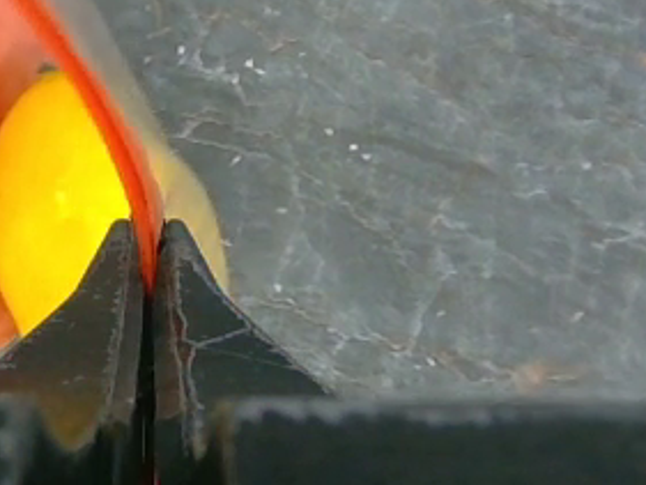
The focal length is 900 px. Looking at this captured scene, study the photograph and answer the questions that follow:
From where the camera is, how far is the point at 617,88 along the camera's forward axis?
467 millimetres

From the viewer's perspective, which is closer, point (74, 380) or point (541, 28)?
point (74, 380)

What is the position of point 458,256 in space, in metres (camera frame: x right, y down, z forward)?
(0.060, 0.005, 0.432)

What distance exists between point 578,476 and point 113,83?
0.355 meters

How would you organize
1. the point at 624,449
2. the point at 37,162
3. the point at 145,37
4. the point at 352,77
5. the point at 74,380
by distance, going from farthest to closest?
the point at 352,77, the point at 145,37, the point at 37,162, the point at 74,380, the point at 624,449

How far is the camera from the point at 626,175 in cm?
46.8

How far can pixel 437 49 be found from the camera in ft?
1.407

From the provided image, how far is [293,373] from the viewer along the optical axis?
0.087 m

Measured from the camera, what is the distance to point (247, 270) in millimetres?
393

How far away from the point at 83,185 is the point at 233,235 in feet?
0.485

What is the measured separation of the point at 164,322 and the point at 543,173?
0.372 metres

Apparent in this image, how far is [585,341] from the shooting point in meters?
0.458

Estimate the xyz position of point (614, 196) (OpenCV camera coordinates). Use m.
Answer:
(0.139, -0.024, 0.465)

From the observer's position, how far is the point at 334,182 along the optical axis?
0.409 meters

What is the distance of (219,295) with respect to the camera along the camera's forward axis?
0.110 meters

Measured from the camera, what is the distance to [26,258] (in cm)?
24.6

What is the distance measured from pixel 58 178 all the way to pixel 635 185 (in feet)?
1.042

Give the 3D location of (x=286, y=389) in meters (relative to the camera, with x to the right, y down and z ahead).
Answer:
(-0.004, 0.013, 0.084)

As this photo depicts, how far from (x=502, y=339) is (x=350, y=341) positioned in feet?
0.247

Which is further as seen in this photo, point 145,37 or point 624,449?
point 145,37

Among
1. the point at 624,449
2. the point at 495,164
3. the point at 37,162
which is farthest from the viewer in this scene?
the point at 495,164

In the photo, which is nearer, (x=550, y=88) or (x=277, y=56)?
(x=277, y=56)

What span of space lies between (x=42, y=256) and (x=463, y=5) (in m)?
0.266
